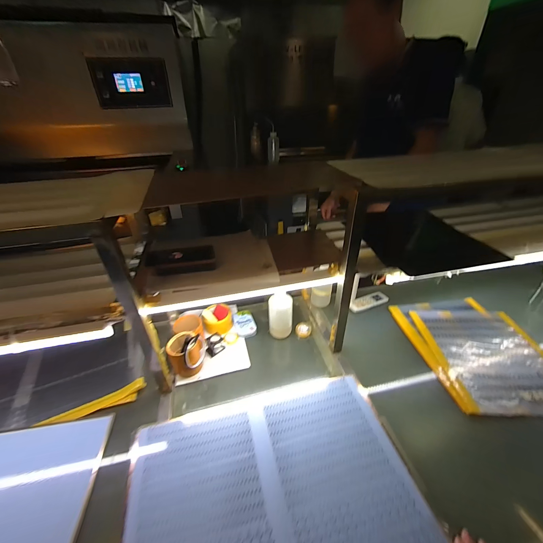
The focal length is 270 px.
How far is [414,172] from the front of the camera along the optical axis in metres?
1.073

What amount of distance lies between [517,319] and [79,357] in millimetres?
1831

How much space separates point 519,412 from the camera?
672 mm

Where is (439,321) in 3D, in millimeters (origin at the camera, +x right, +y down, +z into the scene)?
(613, 184, 968)

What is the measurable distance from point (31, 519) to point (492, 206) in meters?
1.922

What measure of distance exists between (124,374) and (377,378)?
0.876 m

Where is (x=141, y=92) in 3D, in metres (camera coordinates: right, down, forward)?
(-0.934, -1.290, 1.907)

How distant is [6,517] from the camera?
0.693 metres

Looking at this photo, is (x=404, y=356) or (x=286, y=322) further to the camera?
(x=404, y=356)

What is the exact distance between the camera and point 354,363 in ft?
3.402

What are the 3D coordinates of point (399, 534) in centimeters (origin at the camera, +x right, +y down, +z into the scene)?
(23.9, 49.0, 49.3)

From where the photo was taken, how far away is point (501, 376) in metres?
0.771

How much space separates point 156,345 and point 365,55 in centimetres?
132.3

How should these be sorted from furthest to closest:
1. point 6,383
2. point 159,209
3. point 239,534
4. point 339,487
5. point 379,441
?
point 159,209 > point 6,383 > point 379,441 > point 339,487 > point 239,534

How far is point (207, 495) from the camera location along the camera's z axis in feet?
1.807

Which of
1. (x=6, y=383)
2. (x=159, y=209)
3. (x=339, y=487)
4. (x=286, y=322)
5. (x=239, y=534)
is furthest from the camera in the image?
(x=159, y=209)

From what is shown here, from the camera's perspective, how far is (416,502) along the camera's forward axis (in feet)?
1.741

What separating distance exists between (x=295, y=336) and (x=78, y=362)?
0.696 meters

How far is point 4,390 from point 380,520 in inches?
47.97

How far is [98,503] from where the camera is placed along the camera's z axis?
0.539 meters

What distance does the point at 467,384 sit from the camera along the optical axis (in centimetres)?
74.1

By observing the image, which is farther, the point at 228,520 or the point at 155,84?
the point at 155,84

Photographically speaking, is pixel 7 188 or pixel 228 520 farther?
pixel 7 188
